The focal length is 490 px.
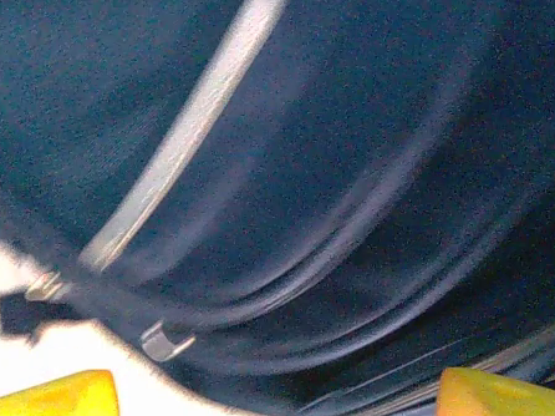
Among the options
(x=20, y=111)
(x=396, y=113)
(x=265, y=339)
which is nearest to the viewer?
(x=396, y=113)

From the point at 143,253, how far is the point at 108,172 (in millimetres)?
29

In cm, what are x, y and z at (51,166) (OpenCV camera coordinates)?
(-7.6, -1.4, 16.1)

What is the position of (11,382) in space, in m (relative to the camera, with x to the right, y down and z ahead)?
(-0.168, 0.111, 0.301)

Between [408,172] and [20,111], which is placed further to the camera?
[20,111]

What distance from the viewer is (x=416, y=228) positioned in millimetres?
130

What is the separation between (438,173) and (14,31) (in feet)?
0.50

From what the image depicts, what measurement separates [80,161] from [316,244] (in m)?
0.08

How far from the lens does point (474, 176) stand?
12.5 centimetres

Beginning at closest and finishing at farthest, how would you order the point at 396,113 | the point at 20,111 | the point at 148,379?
the point at 396,113 → the point at 20,111 → the point at 148,379

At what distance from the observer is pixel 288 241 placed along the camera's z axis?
0.447ft

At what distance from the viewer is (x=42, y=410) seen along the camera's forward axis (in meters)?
0.07

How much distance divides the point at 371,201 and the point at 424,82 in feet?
0.11

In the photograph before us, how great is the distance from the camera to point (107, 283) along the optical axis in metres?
0.15

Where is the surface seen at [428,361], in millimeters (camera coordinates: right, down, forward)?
(43, 44, 138)

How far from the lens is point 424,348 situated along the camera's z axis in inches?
5.43

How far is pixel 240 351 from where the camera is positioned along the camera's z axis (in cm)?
14.9

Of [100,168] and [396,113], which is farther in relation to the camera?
[100,168]

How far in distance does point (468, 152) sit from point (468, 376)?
0.204ft

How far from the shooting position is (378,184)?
0.13m

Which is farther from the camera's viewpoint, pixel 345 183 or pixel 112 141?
pixel 112 141

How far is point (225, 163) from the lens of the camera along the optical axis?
0.458 feet
